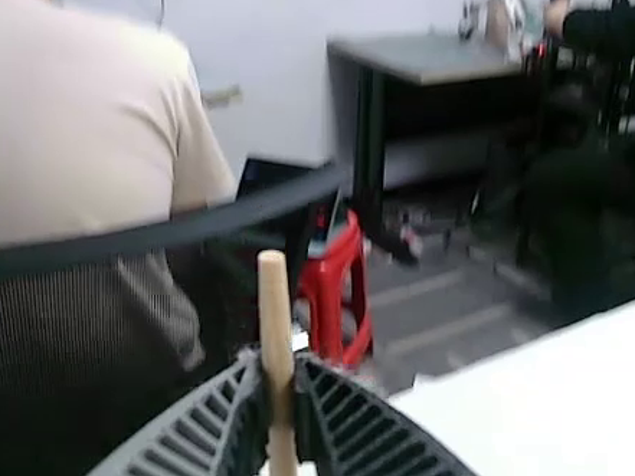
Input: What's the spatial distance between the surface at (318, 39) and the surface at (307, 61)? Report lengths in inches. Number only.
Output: 2.6
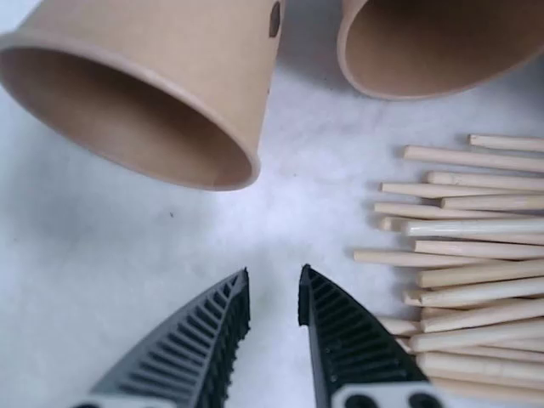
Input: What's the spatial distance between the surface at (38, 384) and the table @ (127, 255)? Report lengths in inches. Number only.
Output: 2.4
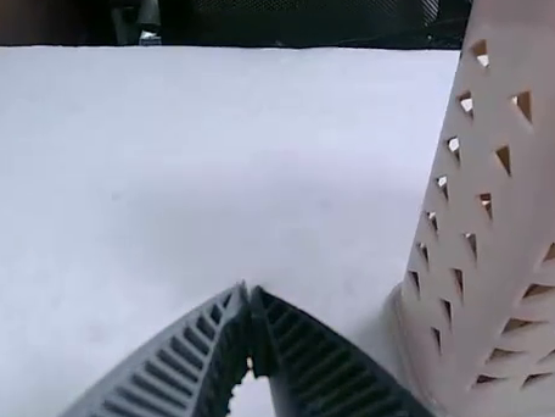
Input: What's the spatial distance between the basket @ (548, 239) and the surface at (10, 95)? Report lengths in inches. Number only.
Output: 11.9
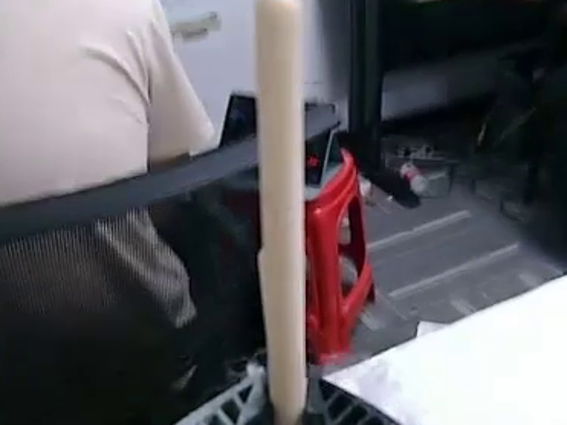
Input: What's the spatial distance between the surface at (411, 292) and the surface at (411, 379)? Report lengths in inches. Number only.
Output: 39.8
